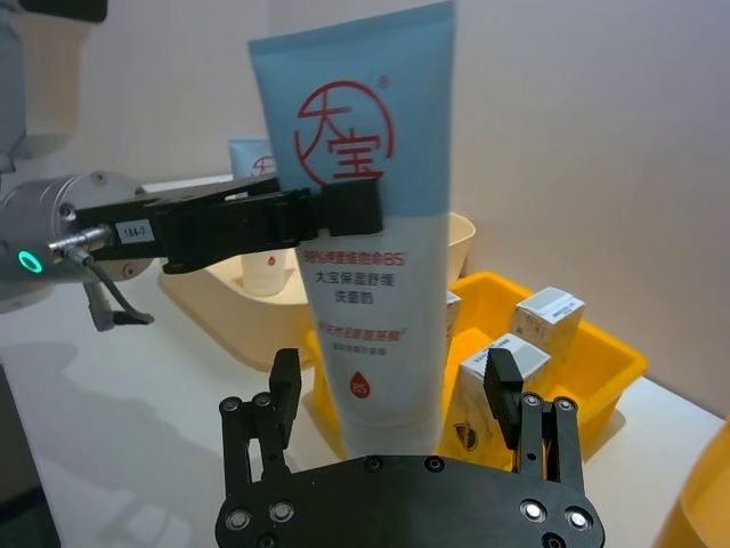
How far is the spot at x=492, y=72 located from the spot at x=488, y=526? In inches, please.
20.3
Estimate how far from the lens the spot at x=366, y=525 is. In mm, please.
104
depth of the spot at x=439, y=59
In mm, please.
129
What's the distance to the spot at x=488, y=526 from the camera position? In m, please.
0.104
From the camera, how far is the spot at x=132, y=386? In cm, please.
36.9
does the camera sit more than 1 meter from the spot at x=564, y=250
nope
